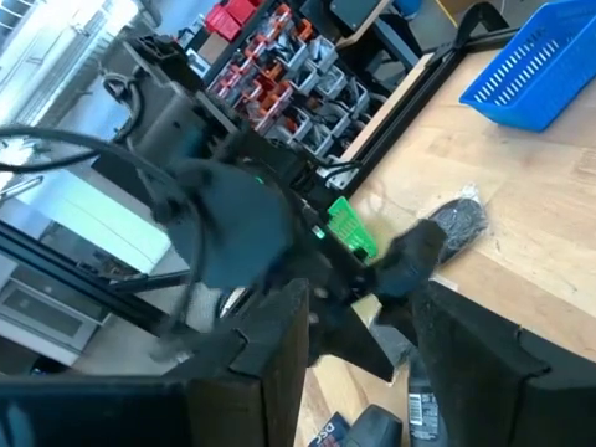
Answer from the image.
For this image, determine the depth of the surface at <335, 94>. Answer in m. Use a full sentence.

The camera sees the surface at <335, 94> at a depth of 2.30m.

Depth reading at the surface at <45, 198>? Answer in m. Use a full sentence.

The surface at <45, 198> is at a depth of 4.41m.

Depth comparison between the surface at <281, 353> and the surface at <215, 75>: which is farther? Use a full sentence.

Checking the surface at <281, 353> against the surface at <215, 75>, the farther from the camera turns out to be the surface at <215, 75>.

Tell me the distance from the viewpoint to the surface at <96, 190>. Answer in m. Use a full sentence.

The scene depth at the surface at <96, 190> is 4.48m.

Judge whether the surface at <76, 83> lies more than 2m away from the camera.

Yep

Roughly how far is the surface at <96, 190> from the surface at <215, 75> in the actual scene? Answer in m. Use a full sentence.

In the real scene, the surface at <96, 190> and the surface at <215, 75> are separated by 2.89m, point to point.

